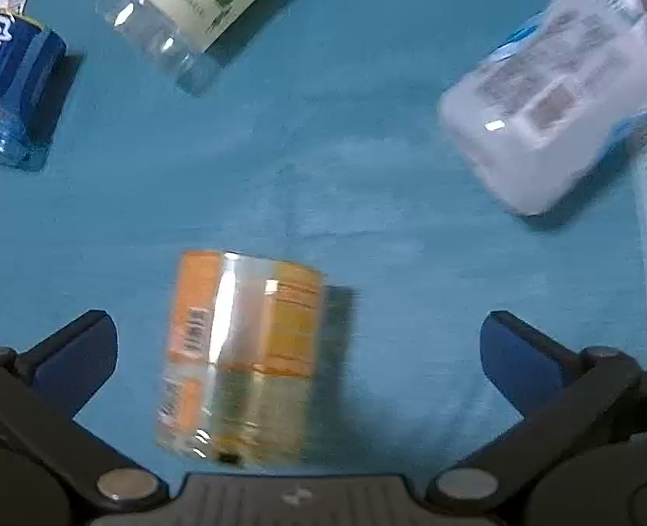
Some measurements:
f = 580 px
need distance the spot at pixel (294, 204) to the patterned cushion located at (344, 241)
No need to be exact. Not in this picture
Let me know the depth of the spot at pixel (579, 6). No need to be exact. 19cm
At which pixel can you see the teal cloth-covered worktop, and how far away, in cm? (364, 184), 26cm
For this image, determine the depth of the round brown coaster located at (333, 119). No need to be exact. Can't see any round brown coaster
